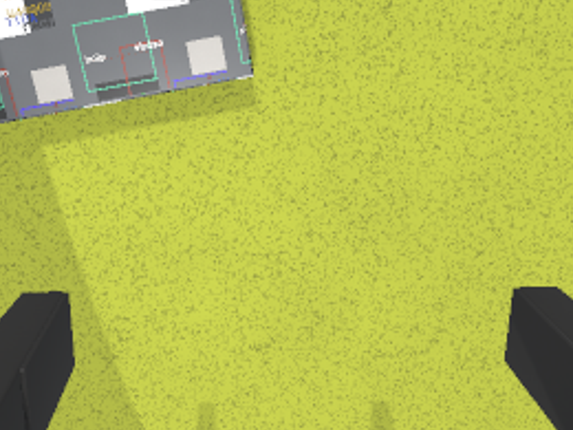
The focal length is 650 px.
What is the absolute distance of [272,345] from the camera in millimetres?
358

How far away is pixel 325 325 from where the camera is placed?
357 mm

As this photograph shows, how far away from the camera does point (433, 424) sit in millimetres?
381

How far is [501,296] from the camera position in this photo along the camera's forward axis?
362 millimetres

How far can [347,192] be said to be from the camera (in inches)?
13.25

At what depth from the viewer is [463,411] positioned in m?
0.381

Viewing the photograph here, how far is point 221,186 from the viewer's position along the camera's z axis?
32.9 centimetres
